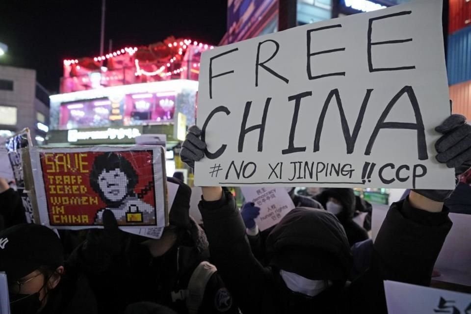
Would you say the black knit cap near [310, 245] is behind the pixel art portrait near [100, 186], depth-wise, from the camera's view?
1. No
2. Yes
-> 1
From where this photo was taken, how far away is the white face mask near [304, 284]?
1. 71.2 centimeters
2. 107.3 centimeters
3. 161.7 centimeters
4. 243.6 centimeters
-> 2
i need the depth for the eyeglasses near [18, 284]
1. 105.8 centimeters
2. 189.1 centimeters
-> 1
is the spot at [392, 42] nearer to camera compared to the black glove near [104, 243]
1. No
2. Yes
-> 2
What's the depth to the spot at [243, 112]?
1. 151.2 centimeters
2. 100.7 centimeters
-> 2
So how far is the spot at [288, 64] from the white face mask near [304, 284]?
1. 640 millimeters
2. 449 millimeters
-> 1
